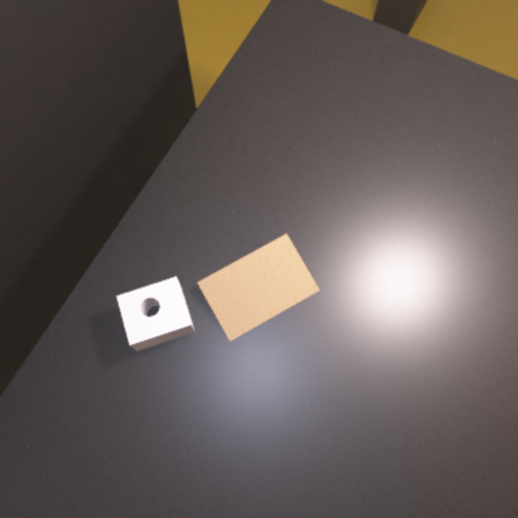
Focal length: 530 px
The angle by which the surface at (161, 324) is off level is 0 degrees.
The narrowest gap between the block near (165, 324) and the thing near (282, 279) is 0.026 metres.
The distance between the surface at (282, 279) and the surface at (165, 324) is 0.187 metres.
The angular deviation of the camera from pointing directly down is 20 degrees.
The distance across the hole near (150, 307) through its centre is 0.028 metres.
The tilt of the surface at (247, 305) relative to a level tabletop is 11 degrees.
